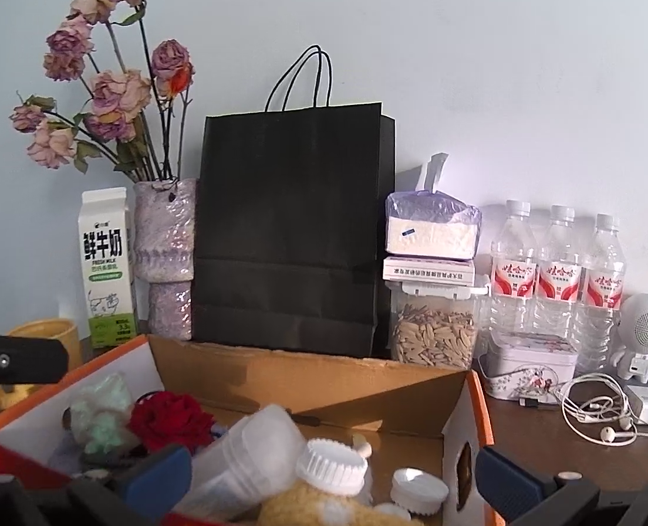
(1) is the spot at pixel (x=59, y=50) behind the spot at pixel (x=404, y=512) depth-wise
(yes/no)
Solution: yes
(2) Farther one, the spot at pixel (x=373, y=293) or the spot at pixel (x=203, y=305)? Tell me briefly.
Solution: Looks like the spot at pixel (x=203, y=305).
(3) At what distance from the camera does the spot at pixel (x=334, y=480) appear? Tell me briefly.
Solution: 21.3 centimetres.
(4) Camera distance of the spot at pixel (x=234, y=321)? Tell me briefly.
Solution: About 57.8 centimetres from the camera.
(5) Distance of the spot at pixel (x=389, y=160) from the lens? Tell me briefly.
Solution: I'd say 52.0 centimetres.
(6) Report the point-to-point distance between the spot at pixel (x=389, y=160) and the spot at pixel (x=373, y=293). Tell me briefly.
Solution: It comes to 16.3 centimetres.
